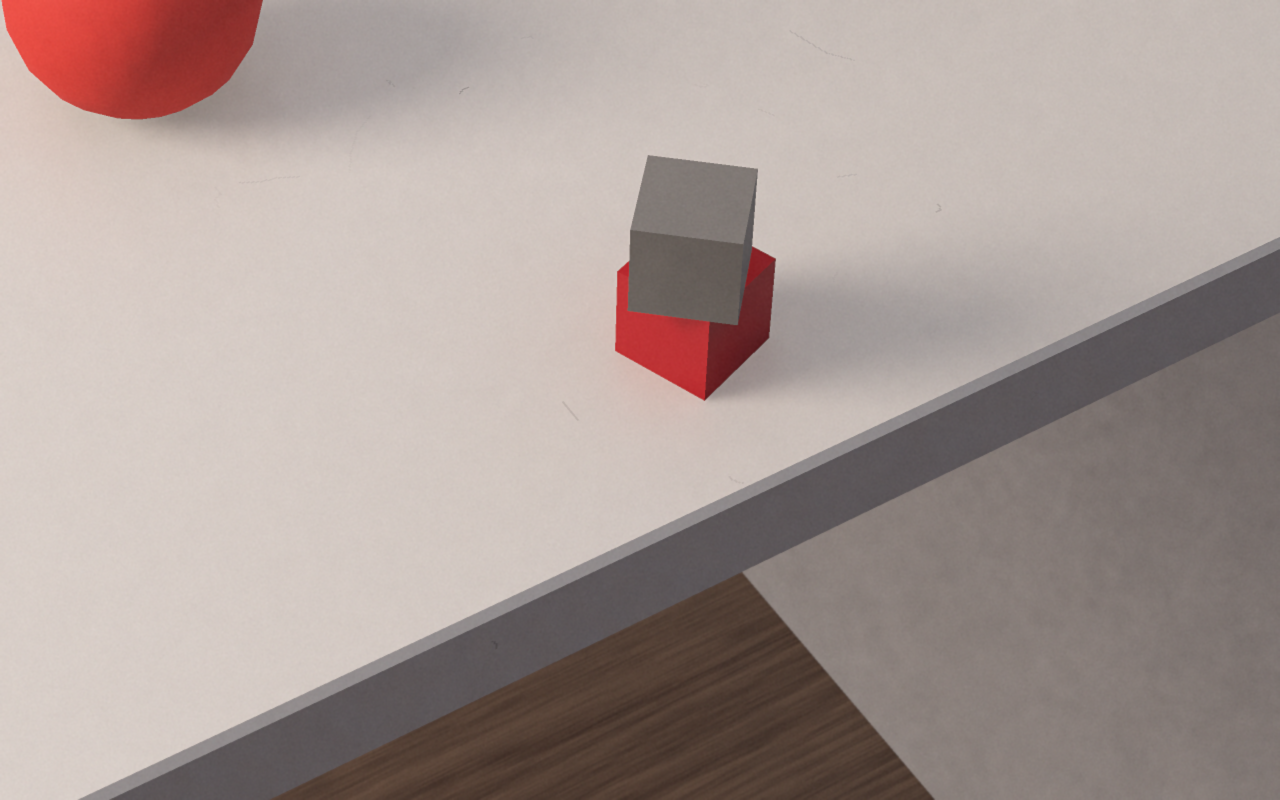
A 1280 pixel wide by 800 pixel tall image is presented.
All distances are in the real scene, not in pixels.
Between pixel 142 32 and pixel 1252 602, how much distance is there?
0.676m

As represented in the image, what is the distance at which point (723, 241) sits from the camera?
0.612 m

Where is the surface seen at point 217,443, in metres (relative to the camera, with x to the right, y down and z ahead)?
(-0.098, 0.010, 0.637)

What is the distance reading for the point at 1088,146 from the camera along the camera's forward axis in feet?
2.350

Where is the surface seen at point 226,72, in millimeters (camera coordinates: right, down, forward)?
(-105, -83, 698)

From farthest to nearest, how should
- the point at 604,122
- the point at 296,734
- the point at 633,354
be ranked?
1. the point at 604,122
2. the point at 633,354
3. the point at 296,734

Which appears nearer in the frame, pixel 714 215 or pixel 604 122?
pixel 714 215

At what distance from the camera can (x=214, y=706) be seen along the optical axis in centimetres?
58.5

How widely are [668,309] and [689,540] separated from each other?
0.053 metres

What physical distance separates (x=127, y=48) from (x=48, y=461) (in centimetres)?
10.9

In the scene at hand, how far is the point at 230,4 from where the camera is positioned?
685 millimetres

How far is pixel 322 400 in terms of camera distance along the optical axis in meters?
0.647

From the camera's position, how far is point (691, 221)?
0.616m

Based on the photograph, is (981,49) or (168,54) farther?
(981,49)

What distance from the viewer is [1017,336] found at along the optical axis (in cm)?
66.8

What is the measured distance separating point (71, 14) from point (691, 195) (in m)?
0.165

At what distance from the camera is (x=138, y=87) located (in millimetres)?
683
